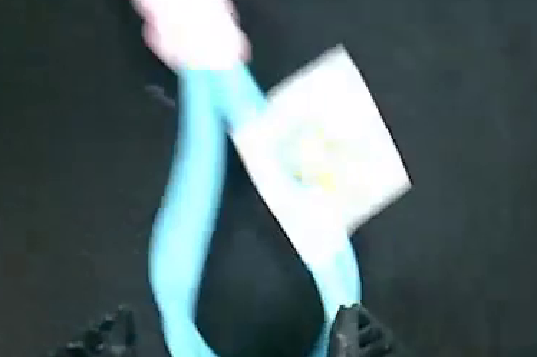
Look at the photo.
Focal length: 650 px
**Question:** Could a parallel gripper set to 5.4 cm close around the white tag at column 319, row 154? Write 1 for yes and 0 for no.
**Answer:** 1

